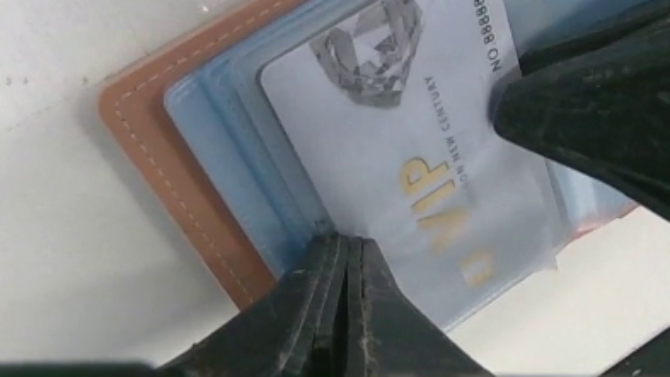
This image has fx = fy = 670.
How far must the jaws travel forward to reach the level of the card holder near column 132, row 101?
~7 mm.
how much to nudge the hand left or right for the card holder near column 132, row 101
Left 40 mm.
